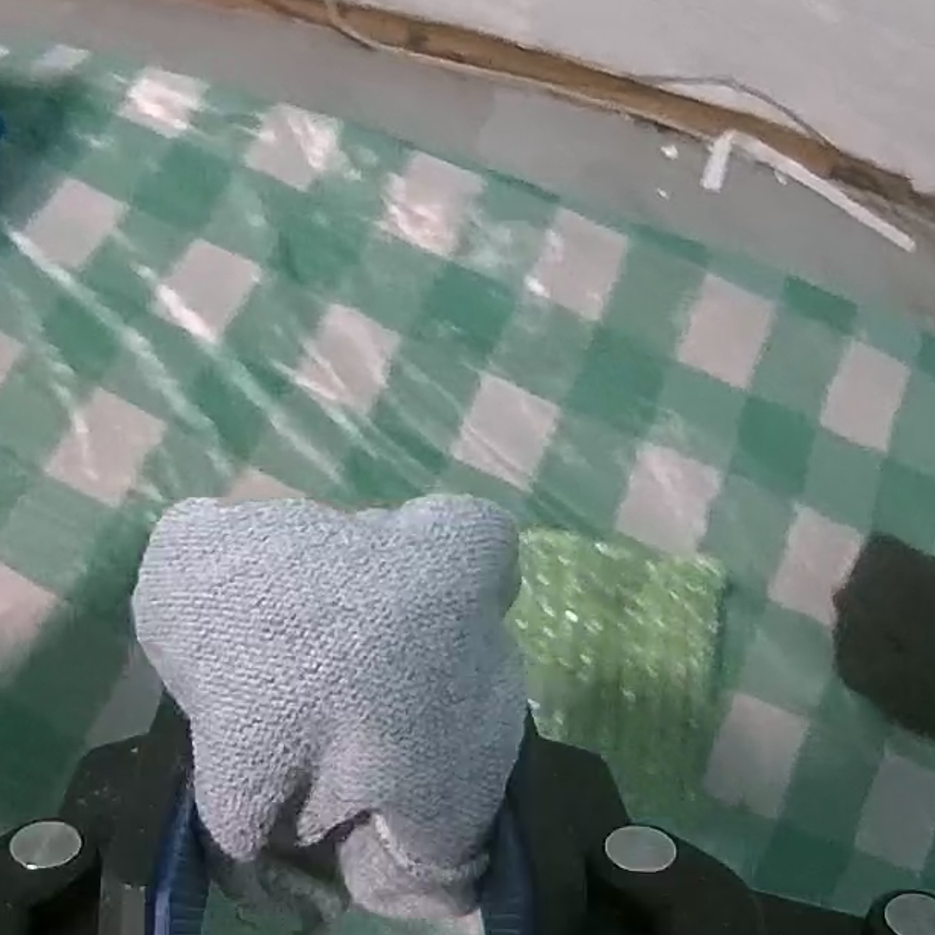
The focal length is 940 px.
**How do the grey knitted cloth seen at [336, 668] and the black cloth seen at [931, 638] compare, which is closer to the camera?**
grey knitted cloth

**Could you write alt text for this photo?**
A gripper holds a bunched grey knitted fabric item above a green-and-white checked plastic cover, with a shiny green item and a dark one lying nearby.

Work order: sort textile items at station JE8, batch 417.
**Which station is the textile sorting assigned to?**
Station JE8

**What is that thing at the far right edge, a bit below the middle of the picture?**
It is a dark, nearly black, soft-looking item with rounded edges, partly cut off by the frame.

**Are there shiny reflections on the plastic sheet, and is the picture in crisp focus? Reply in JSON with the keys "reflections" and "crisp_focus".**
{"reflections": true, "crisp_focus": false}

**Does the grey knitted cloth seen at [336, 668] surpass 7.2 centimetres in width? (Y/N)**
N

